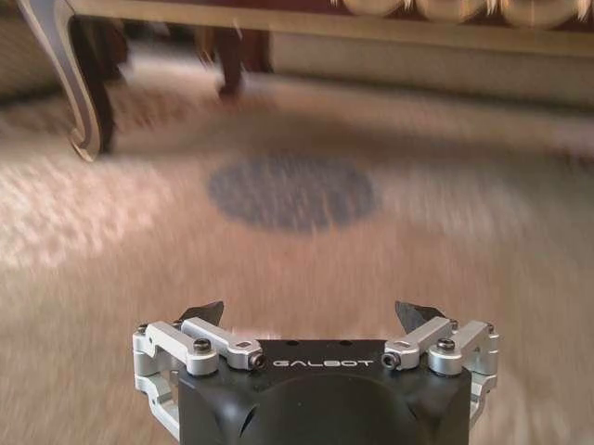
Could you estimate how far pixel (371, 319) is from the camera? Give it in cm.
It's roughly 48.1 cm from the lens.

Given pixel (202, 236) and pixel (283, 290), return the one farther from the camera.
pixel (202, 236)

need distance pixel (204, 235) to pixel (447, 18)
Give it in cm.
roughly 50.9 cm

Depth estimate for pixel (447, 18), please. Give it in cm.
Close to 53.2 cm.

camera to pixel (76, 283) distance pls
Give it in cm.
Approximately 50.8 cm.

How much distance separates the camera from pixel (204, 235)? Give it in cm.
Approximately 62.6 cm.

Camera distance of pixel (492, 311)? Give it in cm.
Depth: 50.9 cm.

